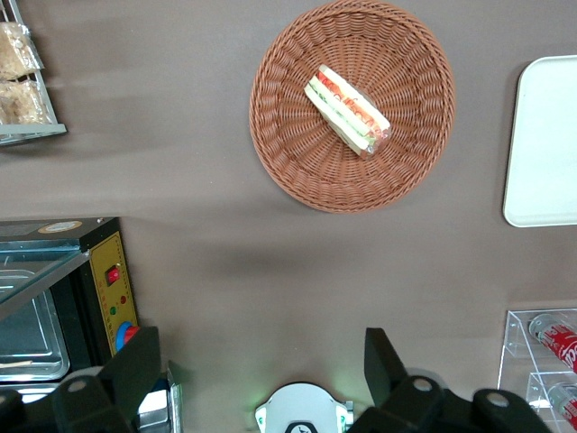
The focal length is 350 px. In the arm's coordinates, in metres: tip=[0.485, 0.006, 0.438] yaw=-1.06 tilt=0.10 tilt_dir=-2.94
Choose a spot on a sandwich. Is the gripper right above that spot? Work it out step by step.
Sandwich: pixel (348, 109)
Where the gripper would land: (289, 189)
Offset right in the picture: about 0.080 m
Offset up in the picture: about 0.114 m
Picture right, in the arm's axes = (cos(yaw), sin(yaw)) = (cos(-1.06), sin(-1.06)) = (0.489, -0.872)
Picture up, in the arm's axes = (-sin(yaw), cos(yaw)) = (0.872, 0.489)
Move = offset right * picture right + offset up * picture up = 0.080 * (0.489, -0.872) + 0.114 * (0.872, 0.489) = (0.139, -0.014) m
Target = tip + move = (0.485, 0.006) + (0.139, -0.014) = (0.624, -0.008) m
Length of the move = sqrt(0.139^2 + (-0.014)^2) = 0.140 m
Lined up (within 0.02 m)? 0.140 >= 0.02, so no
